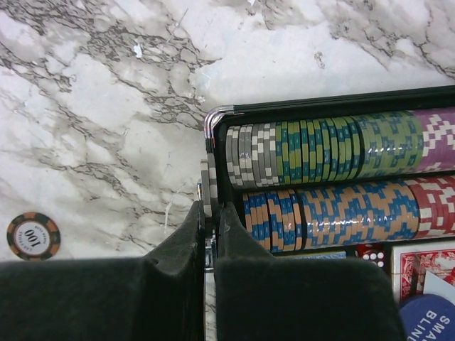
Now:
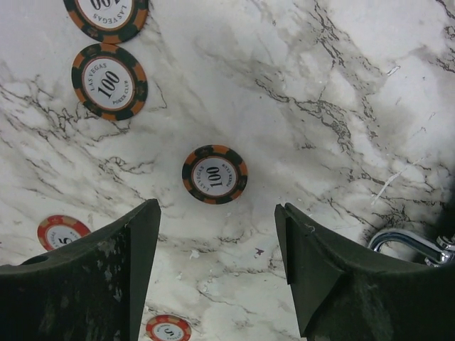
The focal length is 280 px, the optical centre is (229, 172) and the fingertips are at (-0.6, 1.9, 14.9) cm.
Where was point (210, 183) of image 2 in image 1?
[31, 244]
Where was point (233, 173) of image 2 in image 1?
[45, 232]
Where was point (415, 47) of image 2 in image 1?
[132, 114]
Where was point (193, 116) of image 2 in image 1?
[5, 195]
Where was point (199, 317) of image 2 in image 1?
out of view
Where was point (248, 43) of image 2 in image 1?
[26, 138]
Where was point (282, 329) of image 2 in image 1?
out of view
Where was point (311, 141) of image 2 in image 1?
[94, 193]
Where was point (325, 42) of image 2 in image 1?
[74, 125]
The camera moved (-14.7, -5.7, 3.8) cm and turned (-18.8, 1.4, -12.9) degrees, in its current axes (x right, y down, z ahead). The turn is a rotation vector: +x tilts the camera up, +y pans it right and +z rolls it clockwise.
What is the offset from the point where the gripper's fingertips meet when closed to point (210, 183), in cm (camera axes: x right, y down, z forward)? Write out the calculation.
Same point in image 1: (31, 244)
Lens distortion: small
Corrected for the turn = (31, 244) rotated by (18.8, -1.4, 12.9) degrees = (20, 105)
Parallax in x = 20 − 210 = -190 px
Pixels from centre = 20 − 229 = -209 px
Depth = (focal length × move right − pixels from centre × move ahead) / parallax = (280 × (-14.7) − (-209) × 3.8) / (-190) = (-4116 − (-794.2)) / (-190) = -3321.8 / (-190) = 17.5 cm
Right of the camera = (x − centre x) × depth / focal length = (210 − 229) × 17.5 / 280 = -1.2 cm
Down from the camera = (y − centre y) × depth / focal length = (183 − 172) × 17.5 / 280 = 0.7 cm
From the fingertips = (right, down, depth) − fingertips = (-1.2, 0.7, 17.5) − (-0.6, 1.9, 14.9) = (-0.6, -1.2, 2.6) cm
Between the fingers? no
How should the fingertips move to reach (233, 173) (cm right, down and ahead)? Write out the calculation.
Same point in image 1: (45, 232)
Lens distortion: small
Corrected for the turn = (45, 232) rotated by (18.8, -1.4, 12.9) degrees = (35, 96)
Parallax in x = 35 − 233 = -198 px
Pixels from centre = 35 − 229 = -194 px
Depth = (focal length × move right − pixels from centre × move ahead) / parallax = (280 × (-14.7) − (-194) × 3.8) / (-198) = (-4116 − (-737.2)) / (-198) = -3378.8 / (-198) = 17.1 cm
Right of the camera = (x − centre x) × depth / focal length = (233 − 229) × 17.1 / 280 = 0.2 cm
Down from the camera = (y − centre y) × depth / focal length = (173 − 172) × 17.1 / 280 = 0.1 cm
From the fingertips = (right, down, depth) − fingertips = (0.2, 0.1, 17.1) − (-0.6, 1.9, 14.9) = (0.8, -1.8, 2.2) cm
Between the fingers? no
